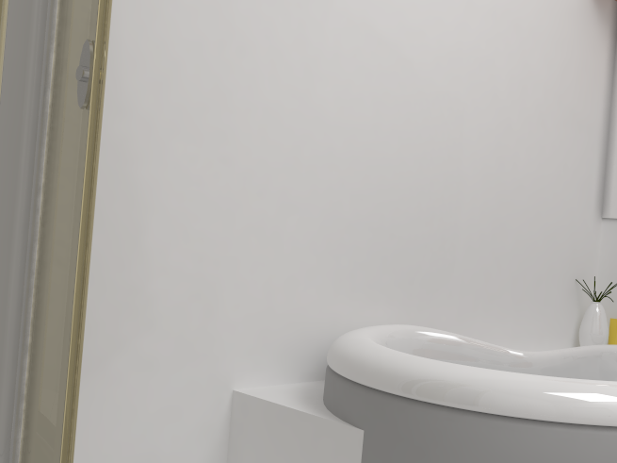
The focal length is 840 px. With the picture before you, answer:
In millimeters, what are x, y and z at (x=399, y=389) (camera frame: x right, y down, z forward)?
(186, 322, 1695)

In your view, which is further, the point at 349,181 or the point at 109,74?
the point at 349,181

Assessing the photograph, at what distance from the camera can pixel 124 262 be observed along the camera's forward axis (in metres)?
1.88

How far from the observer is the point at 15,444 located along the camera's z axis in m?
1.46

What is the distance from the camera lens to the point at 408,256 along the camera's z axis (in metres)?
2.53

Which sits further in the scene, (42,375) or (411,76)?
(411,76)

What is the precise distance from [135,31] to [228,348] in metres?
0.78

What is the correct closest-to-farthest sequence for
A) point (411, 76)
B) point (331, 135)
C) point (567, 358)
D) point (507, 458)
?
point (507, 458)
point (331, 135)
point (411, 76)
point (567, 358)

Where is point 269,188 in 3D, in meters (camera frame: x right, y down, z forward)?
(-0.10, -0.11, 2.14)

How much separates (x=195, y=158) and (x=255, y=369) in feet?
1.84

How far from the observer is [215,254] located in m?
2.04

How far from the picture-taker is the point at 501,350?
99.1 inches

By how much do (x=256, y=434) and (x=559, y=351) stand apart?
1183mm

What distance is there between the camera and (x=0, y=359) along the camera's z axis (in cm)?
152

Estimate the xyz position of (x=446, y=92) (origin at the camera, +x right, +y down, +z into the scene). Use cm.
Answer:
(43, -44, 260)

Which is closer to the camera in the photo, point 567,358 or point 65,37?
point 65,37

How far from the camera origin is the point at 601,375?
2.91 metres

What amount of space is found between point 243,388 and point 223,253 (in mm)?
350

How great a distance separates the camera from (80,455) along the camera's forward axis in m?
1.83

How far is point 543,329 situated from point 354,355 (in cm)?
146

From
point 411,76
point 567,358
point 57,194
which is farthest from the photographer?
point 567,358

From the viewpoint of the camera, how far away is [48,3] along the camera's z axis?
1.45 meters

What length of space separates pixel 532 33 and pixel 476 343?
116cm
